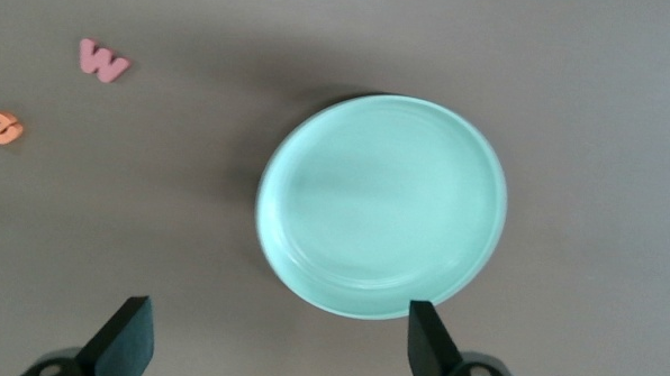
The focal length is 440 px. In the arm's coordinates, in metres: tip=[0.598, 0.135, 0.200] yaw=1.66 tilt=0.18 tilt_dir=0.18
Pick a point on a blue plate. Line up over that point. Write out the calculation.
Blue plate: pixel (381, 205)
Going straight down, the gripper lands at: (292, 158)
Error right in the picture ≈ 0.073 m
Error up in the picture ≈ -0.048 m
Picture right, in the arm's axes = (cos(yaw), sin(yaw)) = (cos(1.66), sin(1.66)) = (-0.089, 0.996)
Picture up, in the arm's axes = (-sin(yaw), cos(yaw)) = (-0.996, -0.089)
Move = error right × picture right + error up × picture up = 0.073 × (-0.089, 0.996) + (-0.048) × (-0.996, -0.089) = (0.041, 0.077) m
Goal = tip + move = (0.598, 0.135) + (0.041, 0.077) = (0.639, 0.212) m
Length of the move = √(0.041² + 0.077²) = 0.087 m
Lined up to begin with (within 0.02 m)? 0.087 ≥ 0.02, so no
